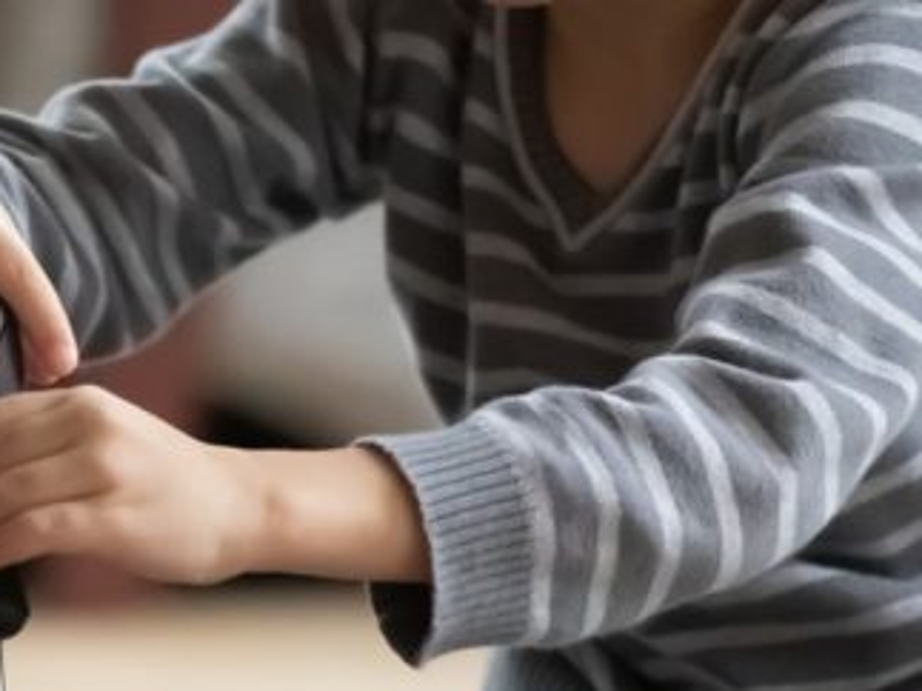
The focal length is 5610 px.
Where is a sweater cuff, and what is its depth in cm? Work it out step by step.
Location: (461, 546)
Opposite edges: (461, 649), (463, 424)
Apparent span = sqrt((463 - 461)^2 + (649 - 424)^2) = 225 px
Physical span ≈ 7.0 cm
Distance from the camera = focal length * physical span / apparent span = 5610 * 7.0 / 225 = 174.5 cm
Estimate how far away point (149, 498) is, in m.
1.65
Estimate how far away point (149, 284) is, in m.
2.02
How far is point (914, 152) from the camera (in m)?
1.87
